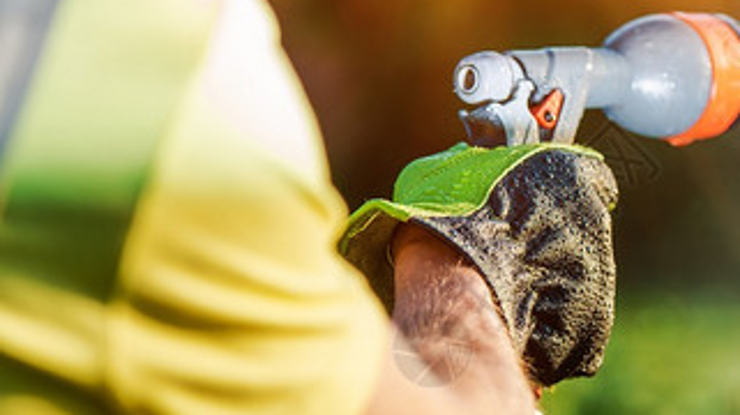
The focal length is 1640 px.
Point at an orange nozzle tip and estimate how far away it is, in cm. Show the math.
Position in the image: (720, 77)
Edges: (713, 137), (720, 17)
Apparent size = √((720 − 713)² + (137 − 17)²) = 120 px
Physical size ≈ 6.3 cm
Distance = focal length × physical size ÷ apparent size = 1640 × 6.3 ÷ 120 = 86.1 cm
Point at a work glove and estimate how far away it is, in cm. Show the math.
Position in the image: (512, 243)
Edges: (399, 176), (612, 300)
Apparent size = √((612 − 399)² + (300 − 176)²) = 246 px
Physical size ≈ 10.4 cm
Distance = focal length × physical size ÷ apparent size = 1640 × 10.4 ÷ 246 = 69.3 cm
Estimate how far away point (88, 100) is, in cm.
48.0
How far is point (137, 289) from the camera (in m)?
0.477
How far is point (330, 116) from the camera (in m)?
1.129
